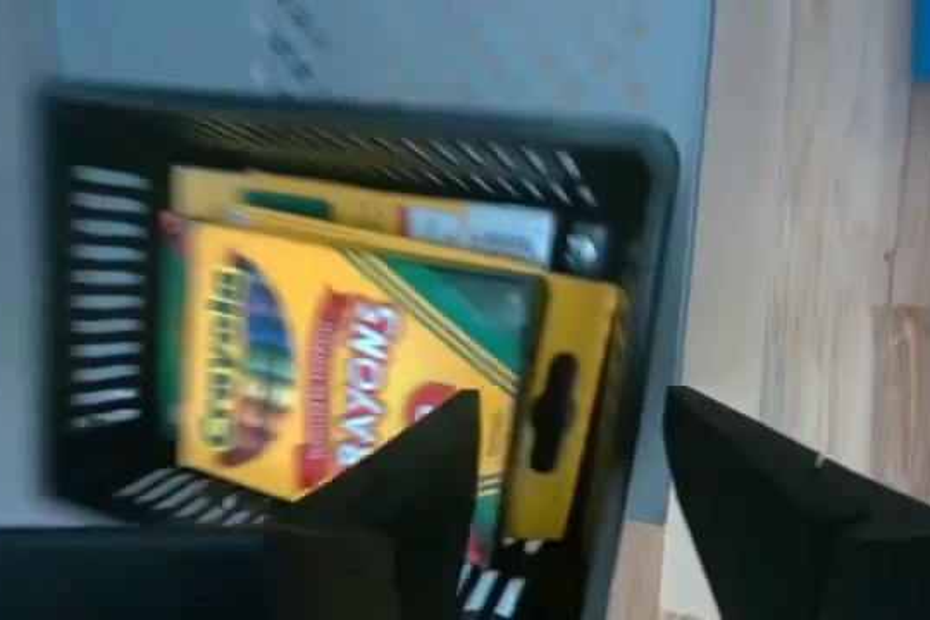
**Question:** right of the claw: the black basket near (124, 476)?
[A] Yes
[B] No
**Answer:** [B]

**Question:** Up-down offset from the TCP line to the black basket, per the wrist camera?
[A] up: 4 cm
[B] down: 4 cm
**Answer:** [B]

**Question:** What is the forward (approach-axis) distance from the jaw tips to the black basket, in centimetres? Roughly is fine.
**Answer:** 3 cm

